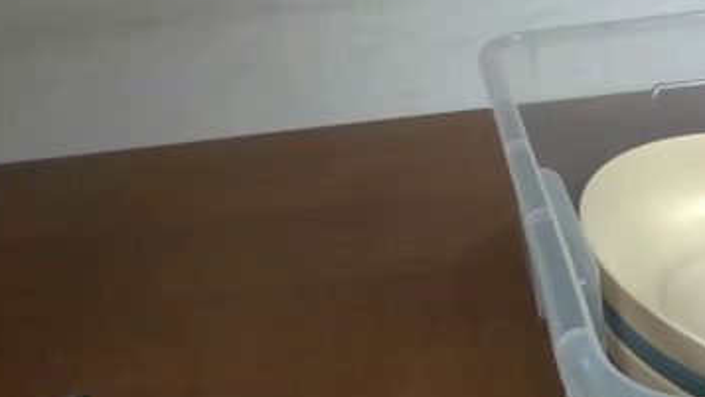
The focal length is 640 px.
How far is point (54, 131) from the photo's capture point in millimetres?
679

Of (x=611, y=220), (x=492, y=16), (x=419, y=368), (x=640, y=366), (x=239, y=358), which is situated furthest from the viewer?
(x=492, y=16)

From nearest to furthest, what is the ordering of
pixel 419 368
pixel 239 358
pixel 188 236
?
pixel 419 368, pixel 239 358, pixel 188 236

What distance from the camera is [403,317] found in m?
0.371

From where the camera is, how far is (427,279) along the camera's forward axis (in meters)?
0.396

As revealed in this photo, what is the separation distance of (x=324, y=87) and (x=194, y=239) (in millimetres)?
207

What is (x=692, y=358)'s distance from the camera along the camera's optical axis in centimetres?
21.6

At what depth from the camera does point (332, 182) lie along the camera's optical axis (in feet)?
1.747

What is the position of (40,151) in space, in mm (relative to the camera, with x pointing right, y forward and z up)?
(-318, 691, 49)

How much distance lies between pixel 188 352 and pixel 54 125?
393 mm

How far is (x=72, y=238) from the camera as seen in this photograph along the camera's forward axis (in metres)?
0.527

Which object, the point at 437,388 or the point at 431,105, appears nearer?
the point at 437,388

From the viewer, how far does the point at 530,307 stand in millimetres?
356

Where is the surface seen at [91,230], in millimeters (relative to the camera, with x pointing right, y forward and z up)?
(-206, 535, -25)

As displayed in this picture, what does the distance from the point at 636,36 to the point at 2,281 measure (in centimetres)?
46.0

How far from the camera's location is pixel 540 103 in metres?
0.360

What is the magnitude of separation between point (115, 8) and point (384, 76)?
0.252 metres

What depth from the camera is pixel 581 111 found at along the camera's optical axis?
0.364 metres

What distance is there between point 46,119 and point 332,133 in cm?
29.2

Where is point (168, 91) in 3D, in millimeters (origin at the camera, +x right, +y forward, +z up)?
(-176, 642, 103)

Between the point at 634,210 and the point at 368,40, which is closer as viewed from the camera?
the point at 634,210

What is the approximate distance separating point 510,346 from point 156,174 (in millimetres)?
389

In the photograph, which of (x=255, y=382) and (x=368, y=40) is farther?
(x=368, y=40)
